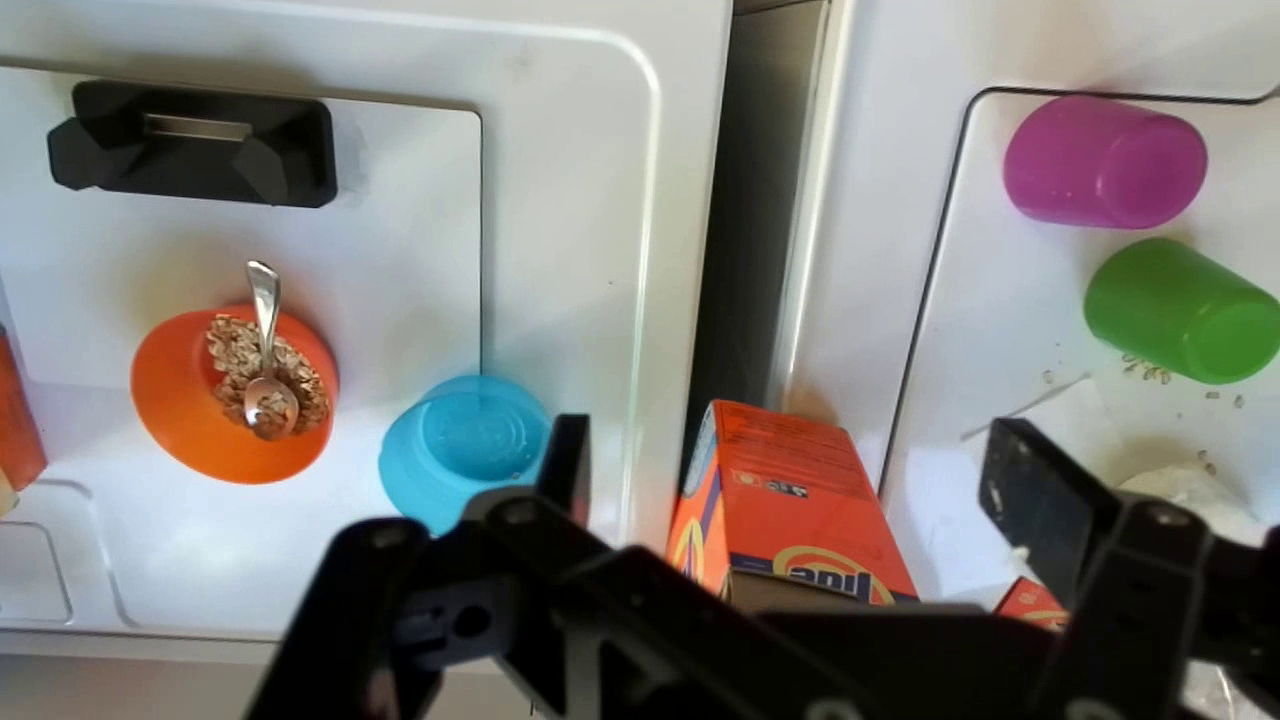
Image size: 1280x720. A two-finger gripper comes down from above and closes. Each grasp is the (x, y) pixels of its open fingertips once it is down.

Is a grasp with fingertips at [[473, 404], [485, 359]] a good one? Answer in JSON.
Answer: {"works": true}

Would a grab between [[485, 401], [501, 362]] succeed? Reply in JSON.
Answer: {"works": true}

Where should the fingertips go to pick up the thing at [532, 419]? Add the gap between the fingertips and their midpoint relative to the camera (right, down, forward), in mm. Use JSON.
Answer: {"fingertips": [[471, 406], [511, 361]], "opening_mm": 45, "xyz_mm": [-105, 14, 498]}

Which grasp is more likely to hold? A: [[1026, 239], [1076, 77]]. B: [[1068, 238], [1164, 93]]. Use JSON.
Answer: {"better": "B", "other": "slips"}

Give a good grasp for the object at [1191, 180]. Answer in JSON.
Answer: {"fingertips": [[1073, 241], [1149, 89]]}

